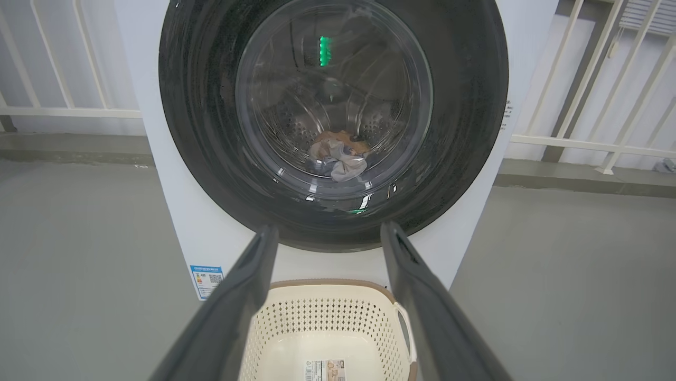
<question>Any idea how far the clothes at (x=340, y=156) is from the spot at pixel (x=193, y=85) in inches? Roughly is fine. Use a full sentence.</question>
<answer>The distance from the clothes at (x=340, y=156) to the spot at pixel (x=193, y=85) is 11 inches.</answer>
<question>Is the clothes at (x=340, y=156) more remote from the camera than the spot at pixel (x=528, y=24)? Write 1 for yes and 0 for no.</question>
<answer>1</answer>
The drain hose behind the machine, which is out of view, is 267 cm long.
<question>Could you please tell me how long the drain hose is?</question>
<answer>The drain hose is 267 cm long.</answer>
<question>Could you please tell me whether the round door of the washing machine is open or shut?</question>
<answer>The round door appears to be shut.</answer>
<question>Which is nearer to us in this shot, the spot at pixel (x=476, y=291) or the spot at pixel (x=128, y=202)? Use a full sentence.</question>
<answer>Of the spot at pixel (x=128, y=202) and the spot at pixel (x=476, y=291), the one nearer the lens is the spot at pixel (x=476, y=291).</answer>
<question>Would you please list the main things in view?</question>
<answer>Washing machine, clothes, plastic basket, white railings, grey floor, gripper fingers</answer>
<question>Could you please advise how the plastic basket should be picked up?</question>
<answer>Grip it firmly by its rim or side handle and keep it level as you lift.</answer>
